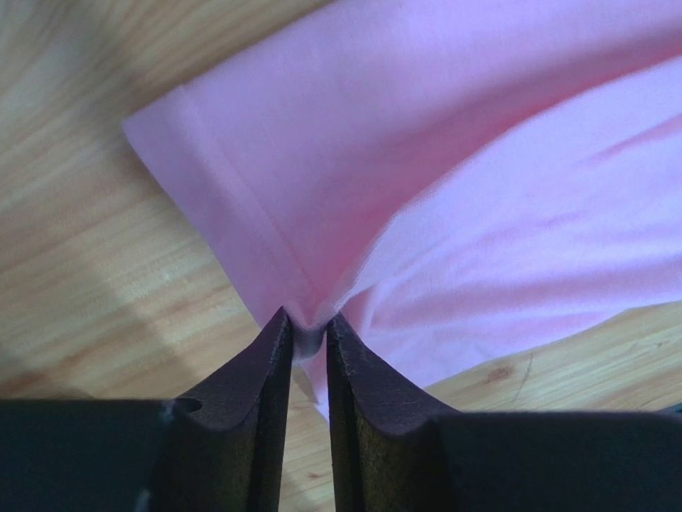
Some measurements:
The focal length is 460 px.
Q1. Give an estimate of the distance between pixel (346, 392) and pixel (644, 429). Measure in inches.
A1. 2.2in

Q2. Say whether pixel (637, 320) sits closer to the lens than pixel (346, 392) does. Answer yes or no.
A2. No

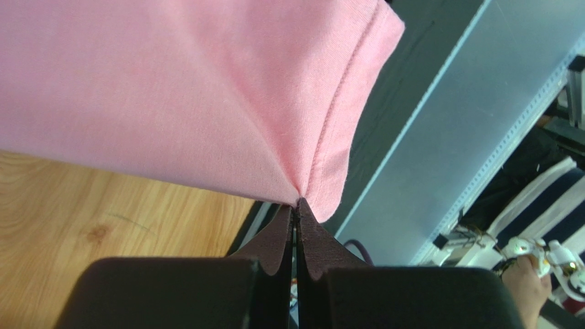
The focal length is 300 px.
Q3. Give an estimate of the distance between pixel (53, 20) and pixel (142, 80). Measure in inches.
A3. 1.6in

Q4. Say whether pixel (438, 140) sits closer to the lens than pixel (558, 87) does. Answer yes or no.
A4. Yes

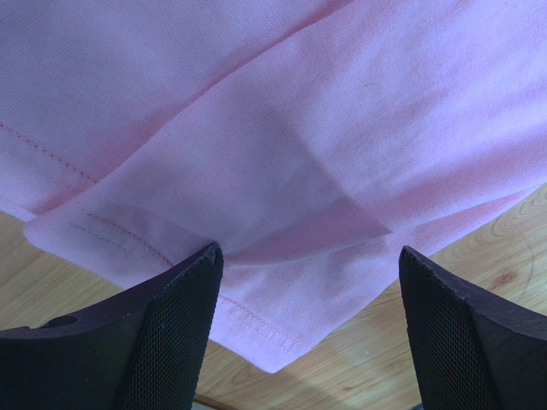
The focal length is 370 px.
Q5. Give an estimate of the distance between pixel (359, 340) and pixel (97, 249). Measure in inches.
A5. 6.1in

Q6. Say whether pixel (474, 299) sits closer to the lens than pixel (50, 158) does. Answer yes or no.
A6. Yes

